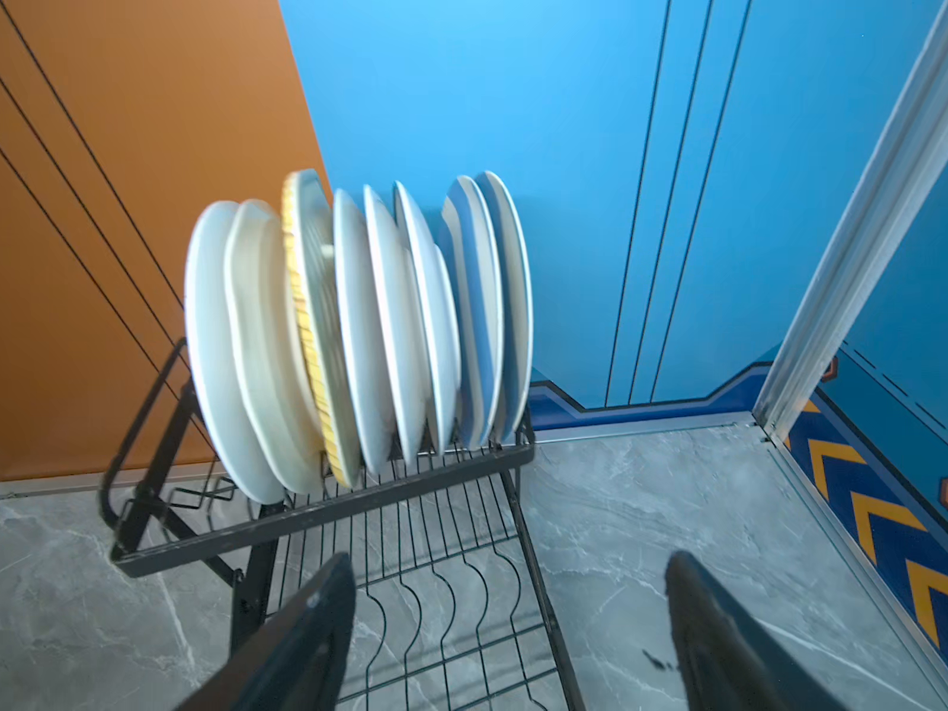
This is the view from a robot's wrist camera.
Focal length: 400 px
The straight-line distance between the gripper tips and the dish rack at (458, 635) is 396mm.
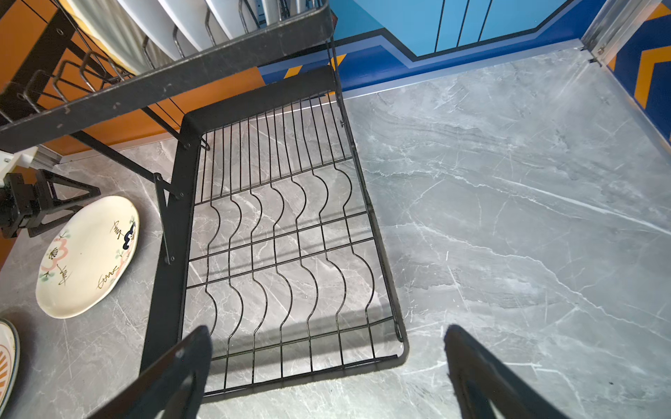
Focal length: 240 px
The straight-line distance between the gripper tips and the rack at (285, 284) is 251mm.
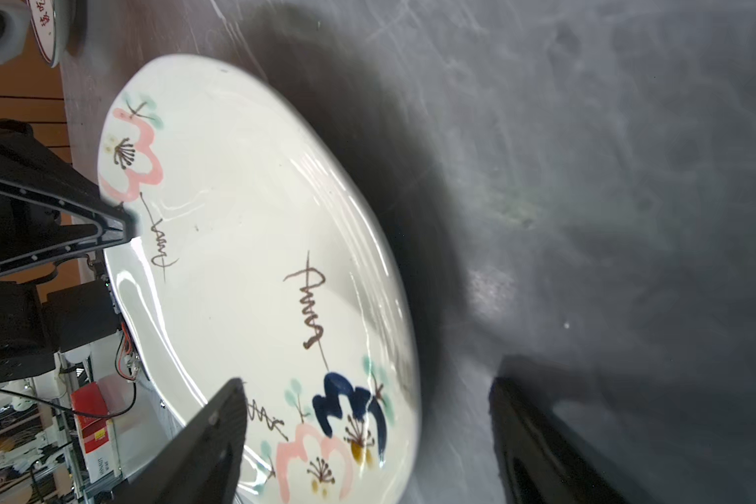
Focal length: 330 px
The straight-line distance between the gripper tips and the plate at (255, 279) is 85mm.
